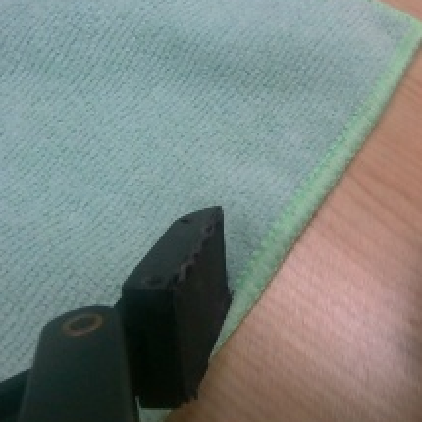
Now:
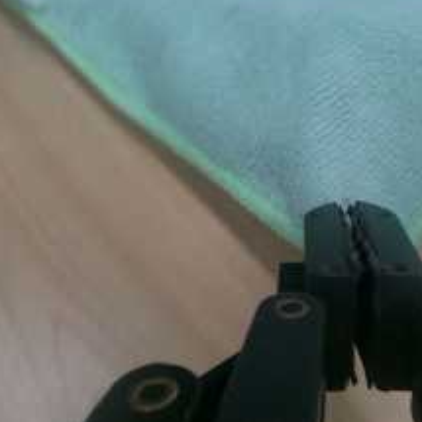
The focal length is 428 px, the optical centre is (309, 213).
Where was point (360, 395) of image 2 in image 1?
out of view
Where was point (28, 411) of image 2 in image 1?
out of view
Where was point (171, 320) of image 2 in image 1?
out of view
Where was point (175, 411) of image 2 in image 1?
on the gripper
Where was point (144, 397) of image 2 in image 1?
on the gripper
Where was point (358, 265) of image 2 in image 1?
on the gripper
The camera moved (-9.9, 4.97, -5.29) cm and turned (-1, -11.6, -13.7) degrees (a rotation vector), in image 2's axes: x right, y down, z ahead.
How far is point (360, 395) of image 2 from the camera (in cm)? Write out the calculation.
Match in image 1: out of view, so can't triangulate
Depth by eye ≈ 13.0 cm
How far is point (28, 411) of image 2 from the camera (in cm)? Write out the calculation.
Match in image 1: out of view, so can't triangulate
Depth by eye ≈ 13.3 cm
